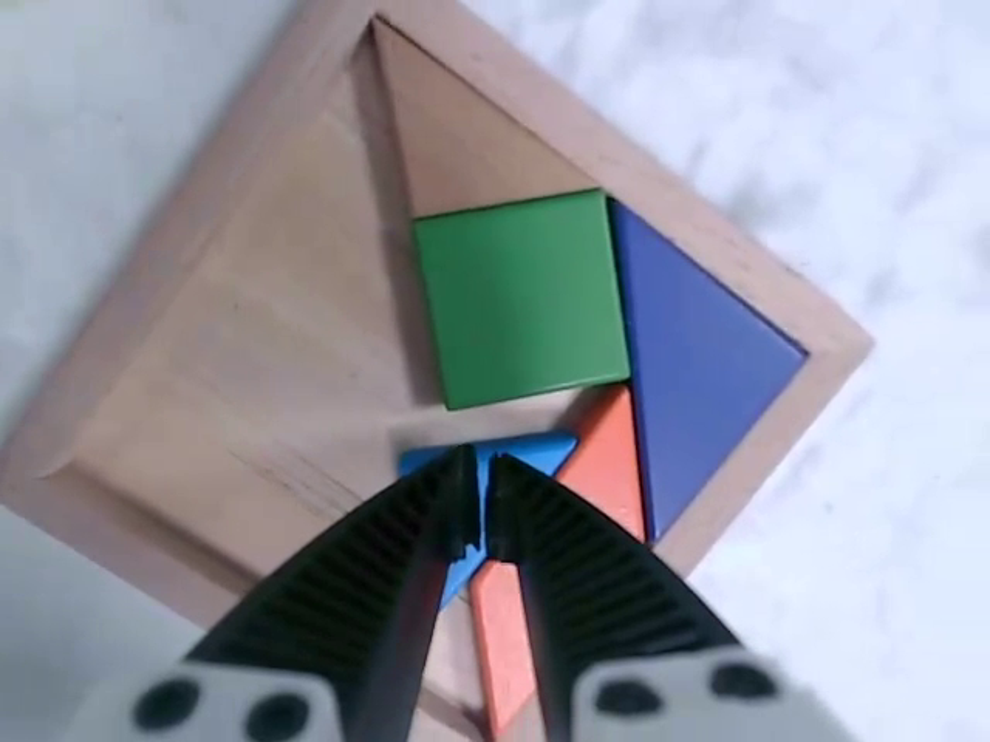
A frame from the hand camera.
Q1. Does the green square at (520, 274) measure less than 0.91 inches from side to side?
A1. No

Q2. How far from the green square at (520, 274) is the small blue triangle at (545, 452)? Tell me briefly.
A2. approx 1.3 inches

